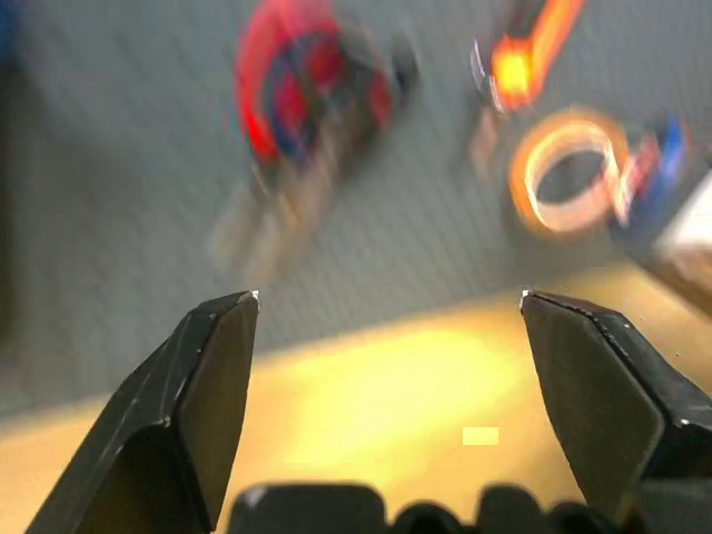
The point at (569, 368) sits 0.085 metres from the camera.
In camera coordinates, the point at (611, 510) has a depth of 0.071 metres.
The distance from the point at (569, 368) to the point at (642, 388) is 0.020 metres.
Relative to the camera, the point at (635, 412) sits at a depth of 0.066 metres.
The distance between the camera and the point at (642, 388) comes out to 0.065 metres.
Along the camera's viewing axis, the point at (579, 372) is 0.081 metres out.
